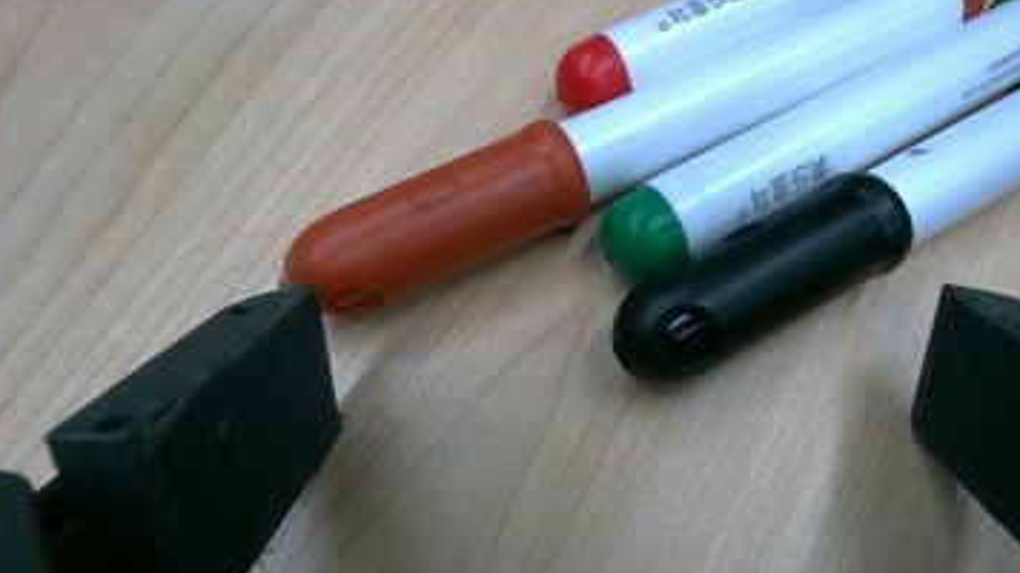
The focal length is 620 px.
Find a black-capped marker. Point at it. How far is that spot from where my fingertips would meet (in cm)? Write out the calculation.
Where the fingertips would meet: pixel (635, 365), depth ≈ 11.2 cm
Black-capped marker: pixel (772, 267), depth ≈ 8.8 cm
Forward = object depth − fingertip depth = 8.8 − 11.2 = -2.4 cm
Right of the fingertips ≈ 1.7 cm
Down from the fingertips ≈ -1.5 cm
Total distance = √(forward² + right² + down²) = √((-2.4)² + 1.7² + (-1.5)²) = 3.3 cm
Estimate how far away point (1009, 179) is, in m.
0.100
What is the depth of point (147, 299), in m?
0.103
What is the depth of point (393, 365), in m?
0.099
